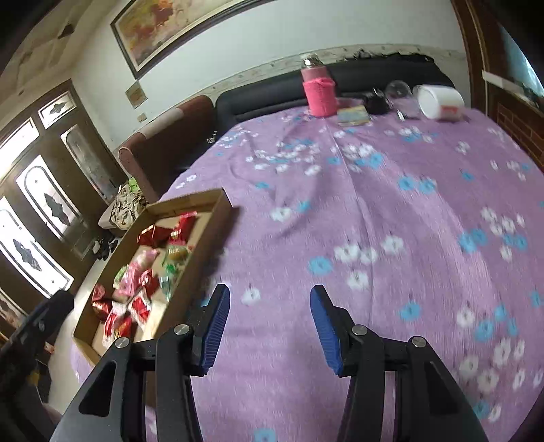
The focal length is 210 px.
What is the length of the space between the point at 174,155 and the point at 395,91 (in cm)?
143.9

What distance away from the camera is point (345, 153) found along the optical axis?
12.58 inches

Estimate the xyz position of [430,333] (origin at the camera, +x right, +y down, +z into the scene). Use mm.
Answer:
(133, 81, 118)

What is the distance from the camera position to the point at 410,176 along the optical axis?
0.777 ft

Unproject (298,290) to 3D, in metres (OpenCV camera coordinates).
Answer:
(0.028, 0.054, 0.195)

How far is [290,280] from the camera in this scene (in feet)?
0.676

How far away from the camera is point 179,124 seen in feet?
4.393

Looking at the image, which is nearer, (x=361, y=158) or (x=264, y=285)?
(x=264, y=285)

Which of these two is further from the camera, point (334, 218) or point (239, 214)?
point (239, 214)

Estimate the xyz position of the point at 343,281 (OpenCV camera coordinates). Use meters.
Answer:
(0.070, 0.044, 0.185)

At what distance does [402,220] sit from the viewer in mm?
202

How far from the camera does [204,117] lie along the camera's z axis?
1.555 m

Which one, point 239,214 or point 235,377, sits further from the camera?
point 239,214

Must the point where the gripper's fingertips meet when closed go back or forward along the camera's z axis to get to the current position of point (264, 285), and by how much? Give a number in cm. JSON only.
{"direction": "forward", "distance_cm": 8.3}

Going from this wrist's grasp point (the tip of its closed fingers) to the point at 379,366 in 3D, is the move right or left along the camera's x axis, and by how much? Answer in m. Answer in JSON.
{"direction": "right", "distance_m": 0.036}

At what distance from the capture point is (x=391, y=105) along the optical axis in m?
0.405

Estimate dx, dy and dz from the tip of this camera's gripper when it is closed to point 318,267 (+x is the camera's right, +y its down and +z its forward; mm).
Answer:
(49, -4, 76)

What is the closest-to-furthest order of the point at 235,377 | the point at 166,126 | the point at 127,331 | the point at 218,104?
the point at 235,377
the point at 127,331
the point at 166,126
the point at 218,104

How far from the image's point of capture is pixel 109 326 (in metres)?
0.209

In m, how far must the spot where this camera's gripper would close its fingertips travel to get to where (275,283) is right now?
0.081

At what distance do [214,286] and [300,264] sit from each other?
0.334 feet

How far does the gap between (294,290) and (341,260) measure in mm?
56

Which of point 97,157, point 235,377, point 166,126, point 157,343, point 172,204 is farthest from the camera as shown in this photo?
point 97,157

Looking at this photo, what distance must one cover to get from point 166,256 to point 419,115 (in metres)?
0.617

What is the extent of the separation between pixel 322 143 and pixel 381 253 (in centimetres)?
28.4

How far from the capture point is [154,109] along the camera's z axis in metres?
1.826

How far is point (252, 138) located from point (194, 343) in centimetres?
55.6
